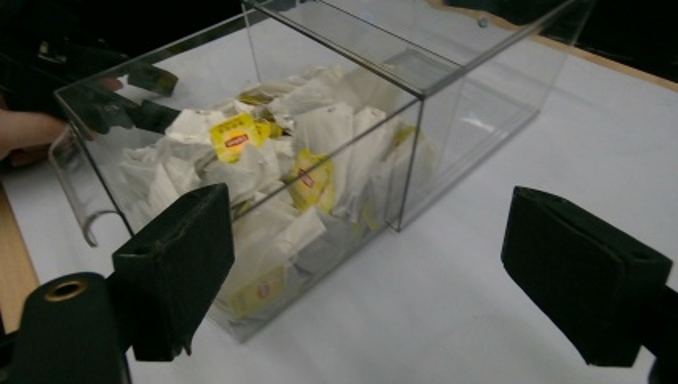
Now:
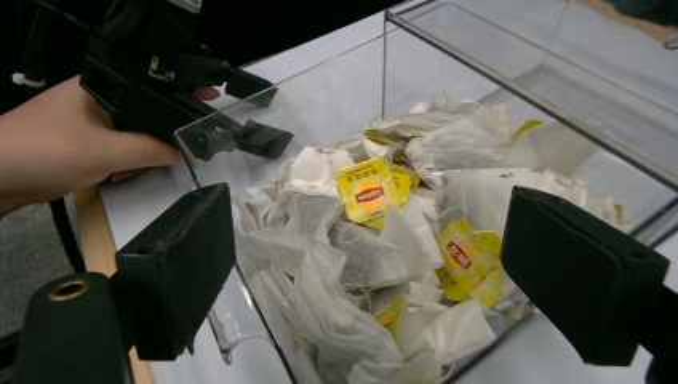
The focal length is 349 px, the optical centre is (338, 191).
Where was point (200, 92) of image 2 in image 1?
[104, 82]
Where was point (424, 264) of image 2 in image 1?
[268, 179]
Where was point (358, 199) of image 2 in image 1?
[227, 144]
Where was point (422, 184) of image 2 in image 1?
[285, 133]
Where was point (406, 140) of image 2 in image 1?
[270, 99]
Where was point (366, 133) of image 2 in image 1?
[238, 97]
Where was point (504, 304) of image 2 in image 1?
[339, 210]
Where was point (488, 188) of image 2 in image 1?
[321, 122]
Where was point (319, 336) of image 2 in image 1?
hidden
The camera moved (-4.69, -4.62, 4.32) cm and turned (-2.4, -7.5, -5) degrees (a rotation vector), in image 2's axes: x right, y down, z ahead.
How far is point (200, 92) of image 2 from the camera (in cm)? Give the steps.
Same point in image 1: (104, 82)
Lens distortion: small
With the camera's turn undone = (104, 82) rotated by (2.4, 7.5, 5) degrees = (172, 57)
Disparity in y = 57 - 92 = -35 px
Pixels from centre = 57 - 191 = -134 px
Depth = (focal length * move down - pixels from centre * move ahead) / disparity = (349 * (-4.62) - (-134) * 4.32) / (-35) = (-1612.38 - (-578.88)) / (-35) = -1033.5 / (-35) = 29.5 cm
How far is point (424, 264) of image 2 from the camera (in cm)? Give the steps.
Same point in image 1: (268, 179)
Lens distortion: small
With the camera's turn undone = (268, 179) rotated by (2.4, 7.5, 5) degrees = (316, 161)
Disparity in x = 316 - 424 = -108 px
Pixels from centre = 316 - 338 = -22 px
Depth = (focal length * move right - pixels from centre * move ahead) / disparity = (349 * (-4.69) - (-22) * 4.32) / (-108) = (-1636.81 - (-95.04)) / (-108) = -1541.77 / (-108) = 14.3 cm
